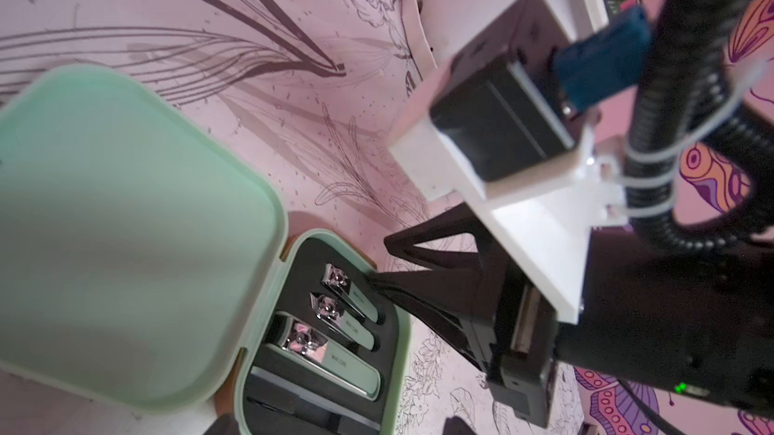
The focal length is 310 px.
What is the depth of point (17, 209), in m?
0.105
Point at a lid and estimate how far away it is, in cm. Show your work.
Location: (98, 235)
Endpoints: (31, 377), (126, 77)
Apparent size = sqrt((126 - 31)^2 + (377 - 77)^2) = 315 px
Actual size ≈ 11.4 cm
Distance = focal length * actual size / apparent size = 310 * 11.4 / 315 = 11.2 cm
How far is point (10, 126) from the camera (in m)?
0.107
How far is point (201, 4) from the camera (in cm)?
16.5
